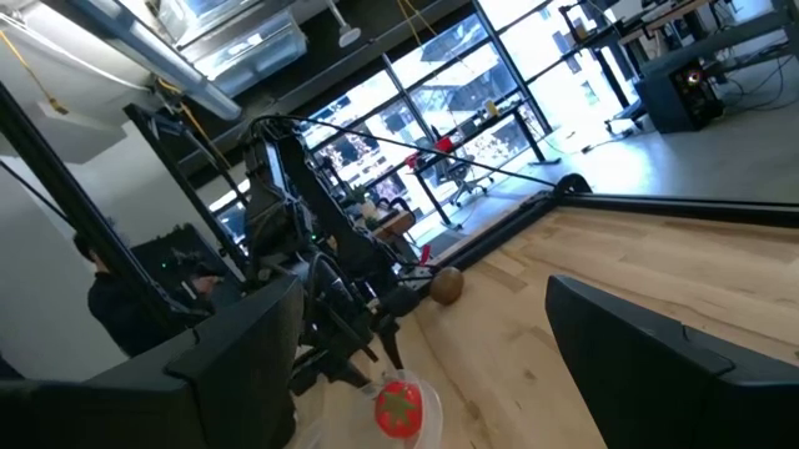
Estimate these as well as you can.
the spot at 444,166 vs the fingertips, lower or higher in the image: higher
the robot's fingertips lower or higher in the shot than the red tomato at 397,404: higher
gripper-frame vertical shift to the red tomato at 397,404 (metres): down by 0.260
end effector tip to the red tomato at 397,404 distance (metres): 0.342
